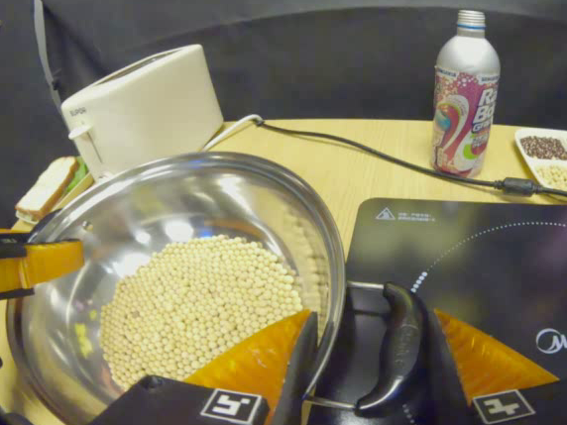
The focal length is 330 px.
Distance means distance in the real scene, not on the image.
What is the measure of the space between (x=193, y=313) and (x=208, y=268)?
0.151 ft

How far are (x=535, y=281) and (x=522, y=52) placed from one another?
1.585ft

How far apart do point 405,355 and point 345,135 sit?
0.379 meters

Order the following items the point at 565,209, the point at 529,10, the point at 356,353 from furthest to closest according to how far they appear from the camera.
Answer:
the point at 529,10, the point at 565,209, the point at 356,353

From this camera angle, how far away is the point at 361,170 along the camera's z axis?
35.3 centimetres

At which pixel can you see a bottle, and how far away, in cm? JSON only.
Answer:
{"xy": [466, 92], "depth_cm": 23.8}

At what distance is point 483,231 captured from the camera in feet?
0.606

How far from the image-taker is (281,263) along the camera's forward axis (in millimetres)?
230

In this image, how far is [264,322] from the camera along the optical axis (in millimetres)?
194

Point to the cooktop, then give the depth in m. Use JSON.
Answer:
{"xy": [551, 295], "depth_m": 0.131}

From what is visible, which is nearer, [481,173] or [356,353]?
[356,353]

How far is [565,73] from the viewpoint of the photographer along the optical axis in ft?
1.113

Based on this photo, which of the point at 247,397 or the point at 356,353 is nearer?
the point at 247,397

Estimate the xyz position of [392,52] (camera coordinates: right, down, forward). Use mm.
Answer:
(168, -309, 451)

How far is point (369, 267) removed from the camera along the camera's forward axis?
19.0 centimetres

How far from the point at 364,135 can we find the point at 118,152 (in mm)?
327

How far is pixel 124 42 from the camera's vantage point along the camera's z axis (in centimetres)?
54.6

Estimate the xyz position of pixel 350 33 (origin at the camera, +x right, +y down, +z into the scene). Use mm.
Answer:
(95, -343, 451)

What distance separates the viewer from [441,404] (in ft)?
0.221
